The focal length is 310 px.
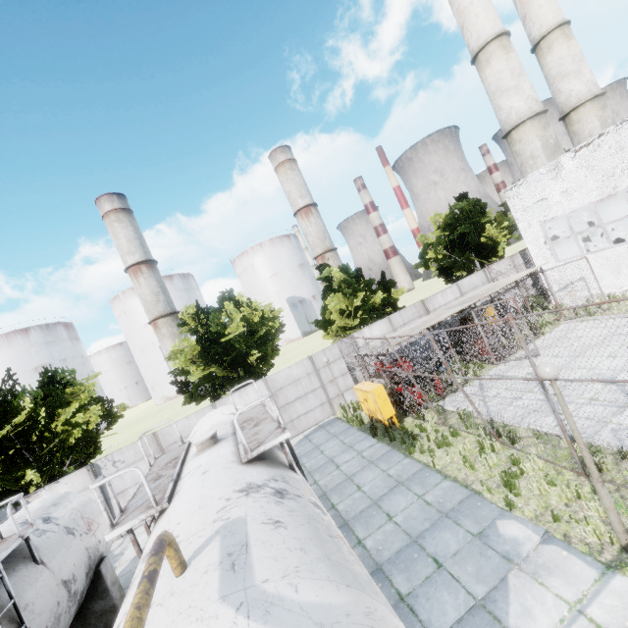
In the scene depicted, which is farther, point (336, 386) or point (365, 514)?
point (336, 386)

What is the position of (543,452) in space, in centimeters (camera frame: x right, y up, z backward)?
(605, -367, -830)

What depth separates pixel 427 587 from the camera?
620 cm

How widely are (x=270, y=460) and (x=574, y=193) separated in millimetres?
19714

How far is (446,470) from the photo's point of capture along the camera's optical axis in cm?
931

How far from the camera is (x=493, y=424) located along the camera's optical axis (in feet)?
32.7

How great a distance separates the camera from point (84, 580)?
8336 mm

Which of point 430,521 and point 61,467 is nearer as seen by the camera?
point 430,521

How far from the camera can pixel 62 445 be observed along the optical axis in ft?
48.8

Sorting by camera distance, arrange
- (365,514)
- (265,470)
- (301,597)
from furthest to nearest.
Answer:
(365,514), (265,470), (301,597)

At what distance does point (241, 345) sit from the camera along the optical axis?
21.1 metres

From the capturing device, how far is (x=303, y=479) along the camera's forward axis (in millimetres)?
6137

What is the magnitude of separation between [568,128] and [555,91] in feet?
10.1

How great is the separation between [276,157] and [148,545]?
74.5 m

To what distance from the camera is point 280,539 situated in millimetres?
3297

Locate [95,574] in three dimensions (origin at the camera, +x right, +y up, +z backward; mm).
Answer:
(-6263, -7474, -9008)

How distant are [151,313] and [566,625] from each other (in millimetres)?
63616

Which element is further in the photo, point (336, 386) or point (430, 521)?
point (336, 386)

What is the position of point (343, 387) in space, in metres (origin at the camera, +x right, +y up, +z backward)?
(1.78, -4.34, -18.66)

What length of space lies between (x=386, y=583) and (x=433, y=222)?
2572cm

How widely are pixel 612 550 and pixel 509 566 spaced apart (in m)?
1.69

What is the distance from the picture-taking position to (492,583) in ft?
18.9

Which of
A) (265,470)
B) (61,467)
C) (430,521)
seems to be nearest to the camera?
(265,470)
